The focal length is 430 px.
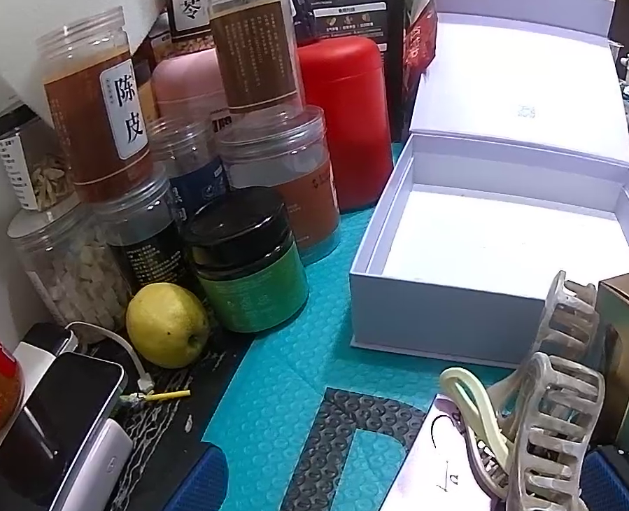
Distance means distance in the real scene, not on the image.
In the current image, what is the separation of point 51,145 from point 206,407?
0.215 metres

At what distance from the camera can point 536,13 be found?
0.423 meters

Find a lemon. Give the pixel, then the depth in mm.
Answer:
(166,324), 254 mm

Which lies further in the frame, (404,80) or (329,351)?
(404,80)

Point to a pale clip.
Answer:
[472,415]

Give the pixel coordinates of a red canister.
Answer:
(343, 121)

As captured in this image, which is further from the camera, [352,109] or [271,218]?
[352,109]

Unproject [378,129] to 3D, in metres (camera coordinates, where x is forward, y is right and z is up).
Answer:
(0.372, 0.054, 0.114)

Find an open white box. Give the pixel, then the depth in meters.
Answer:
(458, 296), 0.218 meters

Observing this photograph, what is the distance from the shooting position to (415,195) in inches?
15.83

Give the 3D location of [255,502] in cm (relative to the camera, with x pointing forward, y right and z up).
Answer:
(19.2, -3.5, -12.3)

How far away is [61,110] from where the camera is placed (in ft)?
0.713

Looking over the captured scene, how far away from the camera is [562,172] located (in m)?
0.357

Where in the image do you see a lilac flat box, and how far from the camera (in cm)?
(430,506), 16.3 cm

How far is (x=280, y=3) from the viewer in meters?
0.264

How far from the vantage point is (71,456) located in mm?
190

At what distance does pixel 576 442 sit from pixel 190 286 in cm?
26.3

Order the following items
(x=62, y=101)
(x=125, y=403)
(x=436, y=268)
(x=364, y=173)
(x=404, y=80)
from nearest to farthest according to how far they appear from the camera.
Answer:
(x=62, y=101), (x=125, y=403), (x=436, y=268), (x=364, y=173), (x=404, y=80)

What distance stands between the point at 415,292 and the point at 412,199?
190 millimetres

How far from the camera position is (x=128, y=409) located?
258 mm

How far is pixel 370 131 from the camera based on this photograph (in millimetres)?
366

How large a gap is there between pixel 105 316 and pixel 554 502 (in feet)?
1.043
